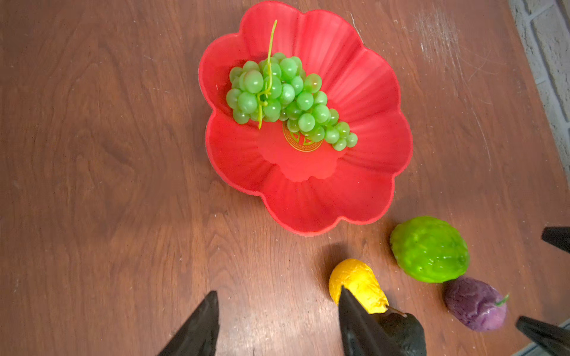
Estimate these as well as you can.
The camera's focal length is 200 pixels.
<question>Based on this wrist cam shot, is the bumpy green ball left of where the TCP is now? Return a boolean.</question>
<answer>false</answer>
<question>How far laterally do the gripper fingers have to travel to be aligned with the red scalloped fruit bowl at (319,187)?</question>
<answer>5.1 centimetres right</answer>
<question>Find: distance between gripper tips and the small yellow fruit.</question>
<answer>approx. 14.8 centimetres</answer>
